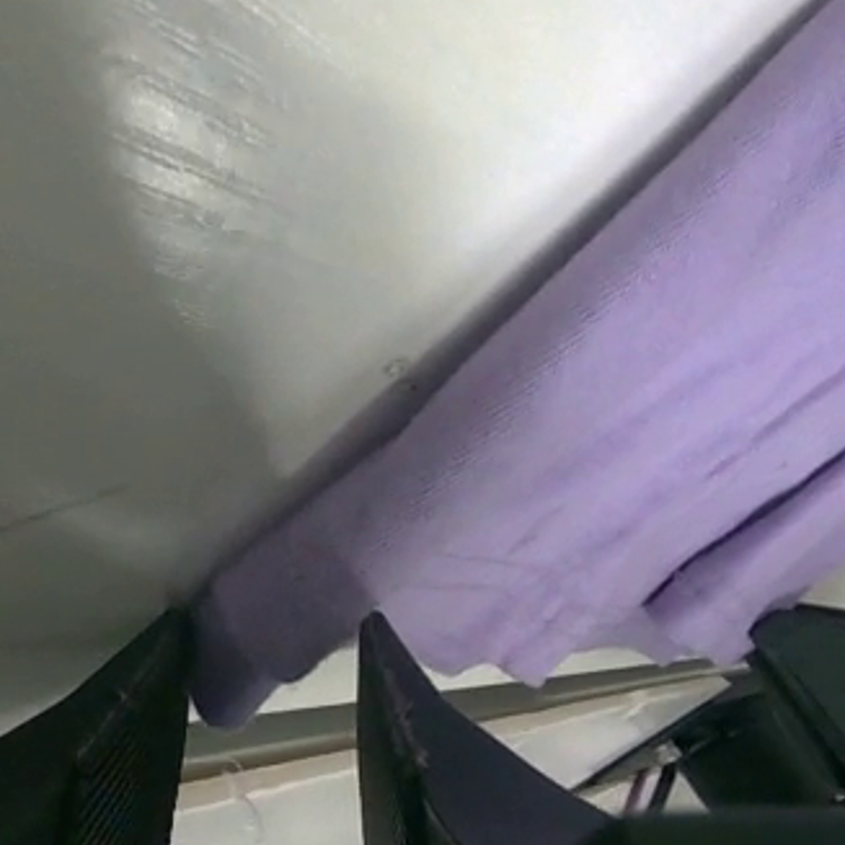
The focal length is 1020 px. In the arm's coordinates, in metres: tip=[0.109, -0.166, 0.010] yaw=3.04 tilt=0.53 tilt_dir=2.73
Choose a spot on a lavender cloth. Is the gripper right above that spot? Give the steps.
Lavender cloth: at (804, 332)
Spot straight below the gripper: (266, 621)
Error right in the image ≈ 0.094 m
Error up in the image ≈ 0.014 m
Image right, in the arm's axes = (cos(yaw), sin(yaw)) = (cos(3.04), sin(3.04)) = (-0.995, 0.101)
Image up, in the arm's axes = (-sin(yaw), cos(yaw)) = (-0.101, -0.995)
Move = error right × image right + error up × image up = 0.094 × (-0.995, 0.101) + 0.014 × (-0.101, -0.995) = (-0.095, -0.004) m
Goal = tip + move = (0.109, -0.166) + (-0.095, -0.004) = (0.014, -0.170) m
Distance to move = √((-0.095)² + (-0.004)²) = 0.095 m
Lined up (within 0.02 m)? 0.095 ≥ 0.02, so no
